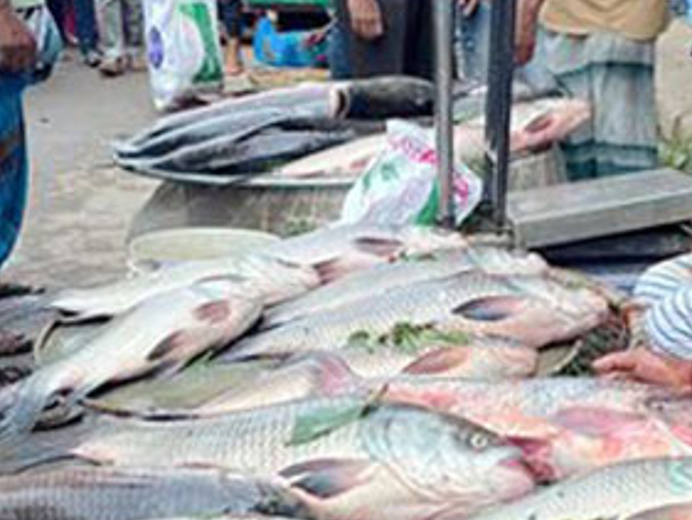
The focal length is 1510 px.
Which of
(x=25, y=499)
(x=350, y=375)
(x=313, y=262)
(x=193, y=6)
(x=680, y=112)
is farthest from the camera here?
(x=193, y=6)

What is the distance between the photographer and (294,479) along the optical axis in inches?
104

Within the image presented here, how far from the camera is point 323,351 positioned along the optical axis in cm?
337

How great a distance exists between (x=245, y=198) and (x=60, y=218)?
378 cm

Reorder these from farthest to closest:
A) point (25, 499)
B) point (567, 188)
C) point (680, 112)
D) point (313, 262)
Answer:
point (680, 112) → point (567, 188) → point (313, 262) → point (25, 499)

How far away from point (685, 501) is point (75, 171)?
767 cm

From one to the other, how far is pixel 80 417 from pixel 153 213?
1939 mm

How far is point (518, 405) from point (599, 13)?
3.00 metres

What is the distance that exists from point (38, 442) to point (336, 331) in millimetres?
772

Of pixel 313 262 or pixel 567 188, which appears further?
pixel 567 188

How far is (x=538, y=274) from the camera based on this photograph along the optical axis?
146 inches

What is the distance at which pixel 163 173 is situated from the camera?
4966 millimetres

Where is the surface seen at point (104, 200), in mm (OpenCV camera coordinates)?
(-1378, -332, 8872)

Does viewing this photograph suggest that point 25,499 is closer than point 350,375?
Yes

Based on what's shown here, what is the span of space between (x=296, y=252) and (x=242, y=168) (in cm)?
104

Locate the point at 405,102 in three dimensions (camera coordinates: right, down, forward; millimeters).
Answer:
(227, -592, 5762)

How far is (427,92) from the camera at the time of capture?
5813 millimetres

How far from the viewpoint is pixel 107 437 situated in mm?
2913

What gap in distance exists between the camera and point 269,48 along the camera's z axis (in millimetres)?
12575

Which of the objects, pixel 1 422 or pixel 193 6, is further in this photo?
pixel 193 6

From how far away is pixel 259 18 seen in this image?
1437 cm

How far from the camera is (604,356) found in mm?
3453

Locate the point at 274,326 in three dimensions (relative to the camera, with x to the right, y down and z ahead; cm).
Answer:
(-17, 16, 368)
